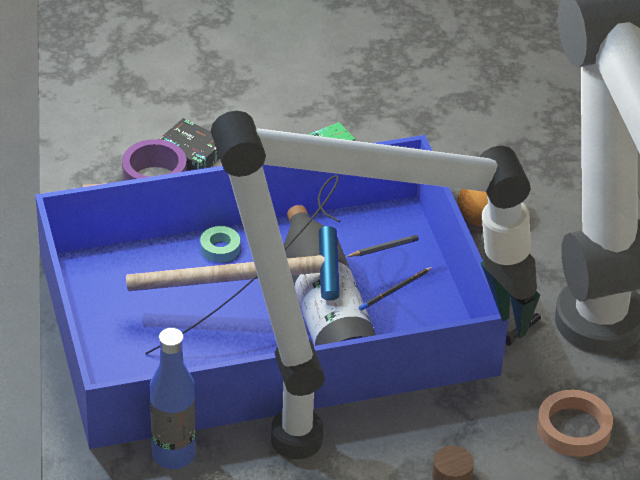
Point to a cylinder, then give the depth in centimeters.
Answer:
[452,464], 296.7 centimeters

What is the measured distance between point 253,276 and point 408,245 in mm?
303

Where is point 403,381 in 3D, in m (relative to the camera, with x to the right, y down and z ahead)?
(0.118, 0.200, 3.085)

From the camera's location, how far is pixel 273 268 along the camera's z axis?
2.753 m

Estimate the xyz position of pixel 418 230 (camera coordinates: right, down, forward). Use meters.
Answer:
(0.151, -0.015, 3.343)

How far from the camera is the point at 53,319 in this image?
318.5 centimetres

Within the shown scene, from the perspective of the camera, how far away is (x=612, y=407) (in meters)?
3.094

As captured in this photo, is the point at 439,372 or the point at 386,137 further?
the point at 386,137

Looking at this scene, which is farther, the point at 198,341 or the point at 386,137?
the point at 386,137

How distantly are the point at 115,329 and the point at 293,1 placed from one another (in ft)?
2.743

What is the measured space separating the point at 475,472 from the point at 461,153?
0.665m

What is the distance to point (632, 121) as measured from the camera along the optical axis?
2.860m

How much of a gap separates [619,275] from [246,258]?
573 mm

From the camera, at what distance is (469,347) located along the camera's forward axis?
10.078 ft

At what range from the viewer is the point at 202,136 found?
3.447m

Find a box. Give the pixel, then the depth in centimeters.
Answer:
(193, 144), 343.2 centimeters

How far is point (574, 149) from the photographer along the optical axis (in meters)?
3.497

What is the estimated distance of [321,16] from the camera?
3.727 meters
